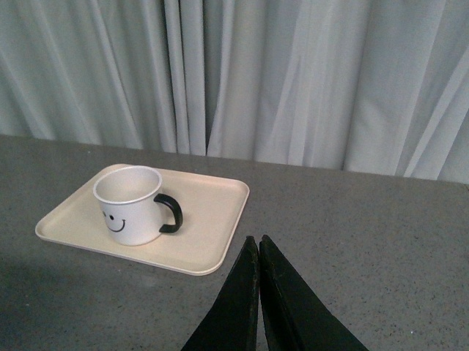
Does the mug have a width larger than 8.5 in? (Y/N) N
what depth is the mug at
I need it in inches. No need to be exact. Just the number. 16
